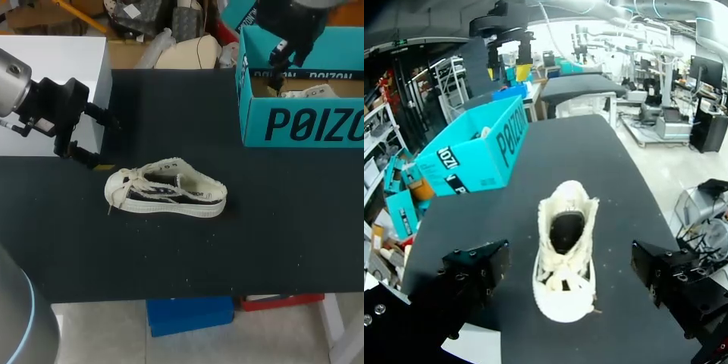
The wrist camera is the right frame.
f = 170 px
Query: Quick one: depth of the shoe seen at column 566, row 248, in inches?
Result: Around 8.3 inches
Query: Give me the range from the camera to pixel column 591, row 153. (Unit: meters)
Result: Around 0.503 meters
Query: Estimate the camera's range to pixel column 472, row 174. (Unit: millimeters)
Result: Around 432 millimeters
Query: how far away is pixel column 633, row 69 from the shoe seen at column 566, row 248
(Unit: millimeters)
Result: Around 3777 millimeters
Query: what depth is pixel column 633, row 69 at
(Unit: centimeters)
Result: Around 257.3 centimeters
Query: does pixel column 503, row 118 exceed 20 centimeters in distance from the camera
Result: Yes
